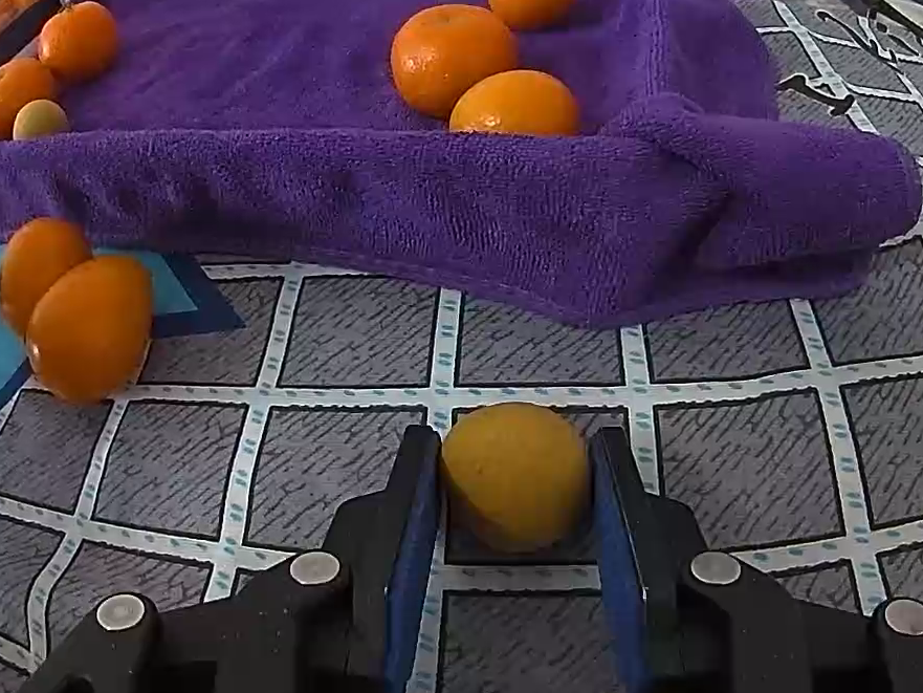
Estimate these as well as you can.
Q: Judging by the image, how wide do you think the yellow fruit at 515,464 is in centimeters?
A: 2.4 cm
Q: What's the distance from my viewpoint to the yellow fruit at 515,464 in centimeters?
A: 10.3 cm
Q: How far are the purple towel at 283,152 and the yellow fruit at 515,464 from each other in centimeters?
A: 9.1 cm
